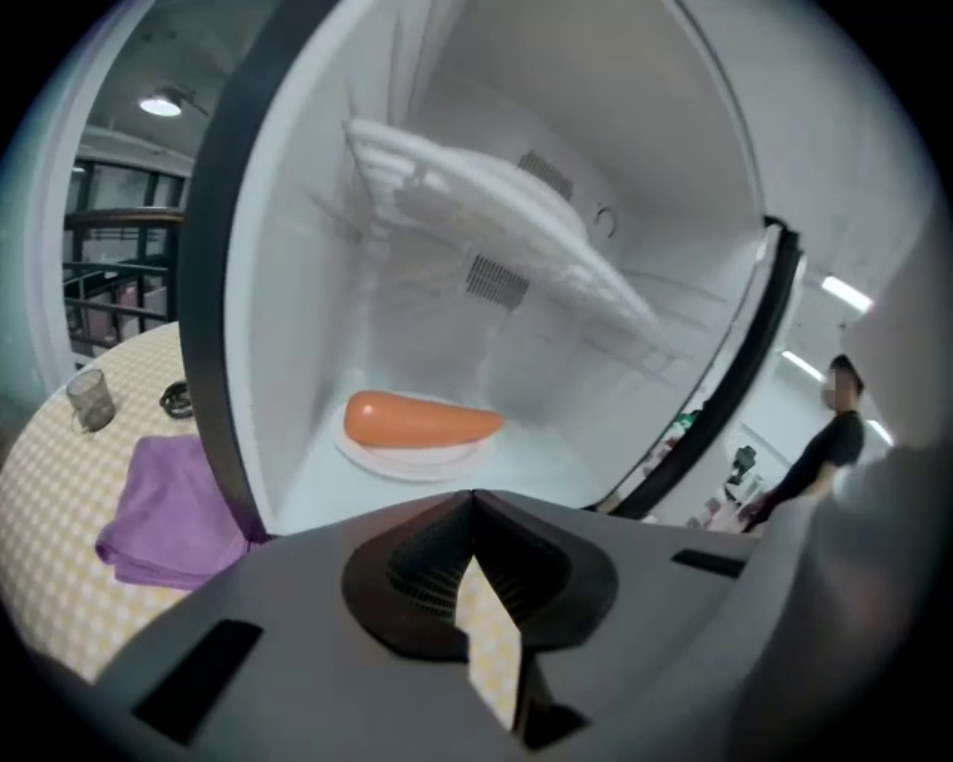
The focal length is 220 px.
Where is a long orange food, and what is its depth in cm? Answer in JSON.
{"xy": [381, 418], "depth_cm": 18.2}
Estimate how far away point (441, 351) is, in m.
0.288
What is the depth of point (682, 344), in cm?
21.2
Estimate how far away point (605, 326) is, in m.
0.315
